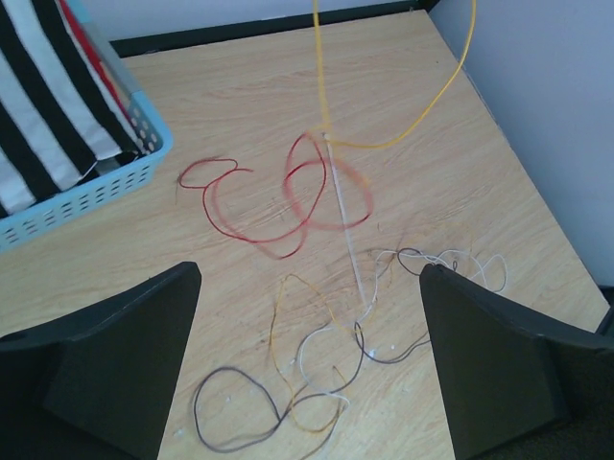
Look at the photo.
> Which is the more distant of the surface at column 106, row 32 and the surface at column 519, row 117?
surface at column 519, row 117
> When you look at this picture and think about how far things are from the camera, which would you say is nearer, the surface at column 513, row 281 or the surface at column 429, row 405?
surface at column 429, row 405
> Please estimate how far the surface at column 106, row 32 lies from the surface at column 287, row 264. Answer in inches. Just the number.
13.8
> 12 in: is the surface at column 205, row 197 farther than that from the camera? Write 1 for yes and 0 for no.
1
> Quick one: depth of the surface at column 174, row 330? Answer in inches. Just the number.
4.8
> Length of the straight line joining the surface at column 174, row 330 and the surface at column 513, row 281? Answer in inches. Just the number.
25.1
